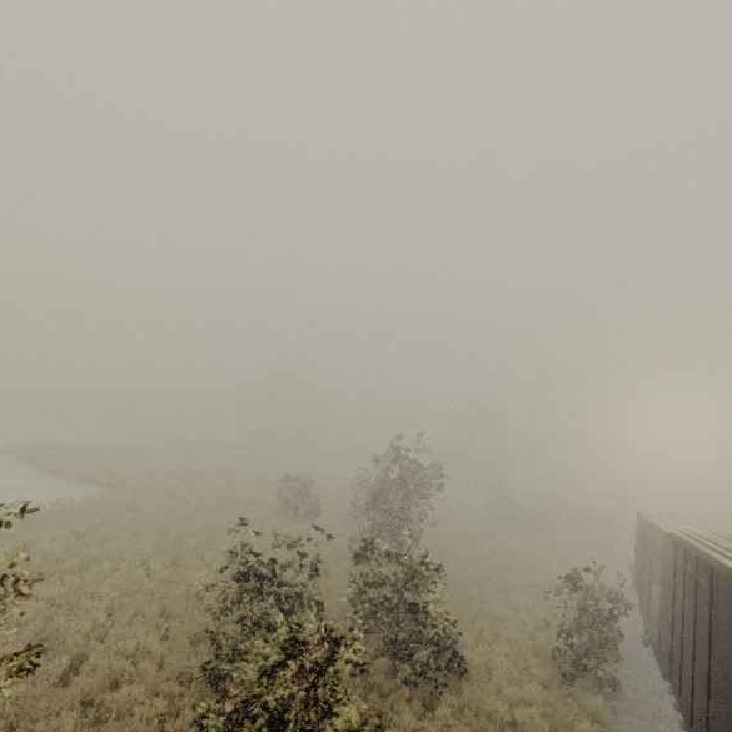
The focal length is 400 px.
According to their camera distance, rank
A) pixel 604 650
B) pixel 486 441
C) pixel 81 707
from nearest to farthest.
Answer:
pixel 81 707 < pixel 604 650 < pixel 486 441

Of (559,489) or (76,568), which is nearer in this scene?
(76,568)

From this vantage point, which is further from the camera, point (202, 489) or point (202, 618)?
point (202, 489)

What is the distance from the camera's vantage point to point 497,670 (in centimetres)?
1251

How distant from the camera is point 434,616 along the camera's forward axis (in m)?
10.3

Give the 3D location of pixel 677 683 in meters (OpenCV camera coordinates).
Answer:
(7.34, 7.54, 9.71)

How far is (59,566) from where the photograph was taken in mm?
12775

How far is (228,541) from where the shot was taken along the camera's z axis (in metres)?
18.9

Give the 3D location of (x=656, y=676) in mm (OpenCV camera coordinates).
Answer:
(9529, 10266, 13510)

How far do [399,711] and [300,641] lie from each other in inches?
215

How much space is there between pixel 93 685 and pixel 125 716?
1069 mm

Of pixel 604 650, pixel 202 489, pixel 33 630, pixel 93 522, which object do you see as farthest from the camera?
pixel 202 489

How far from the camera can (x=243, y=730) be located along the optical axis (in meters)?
6.08

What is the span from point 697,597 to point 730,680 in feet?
8.49

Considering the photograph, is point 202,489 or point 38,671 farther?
point 202,489

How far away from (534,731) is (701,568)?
5.46 metres

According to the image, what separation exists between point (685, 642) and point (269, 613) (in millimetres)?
9334

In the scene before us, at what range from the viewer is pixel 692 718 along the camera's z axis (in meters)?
8.17

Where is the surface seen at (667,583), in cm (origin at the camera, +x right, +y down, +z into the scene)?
(862, 629, 1175)

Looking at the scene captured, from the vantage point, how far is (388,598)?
11.4 meters

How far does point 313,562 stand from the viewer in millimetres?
9650

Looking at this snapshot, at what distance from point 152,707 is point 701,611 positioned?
11011mm
